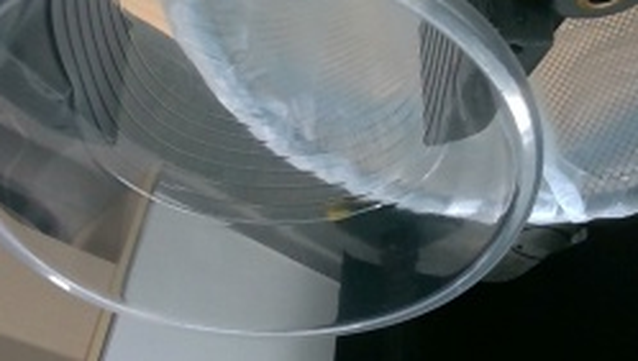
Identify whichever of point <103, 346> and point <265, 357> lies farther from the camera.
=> Point <265, 357> is the farther one.
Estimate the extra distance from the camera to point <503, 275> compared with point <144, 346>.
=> The gap is 0.41 m.
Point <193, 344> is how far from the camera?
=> About 1.56 m.
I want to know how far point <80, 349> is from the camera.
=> 1.36 m or so.
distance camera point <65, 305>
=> The depth is 1.38 m.
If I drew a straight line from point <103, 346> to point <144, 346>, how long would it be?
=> Best guess: 0.11 m.
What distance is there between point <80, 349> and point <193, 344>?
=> Approximately 0.31 m.
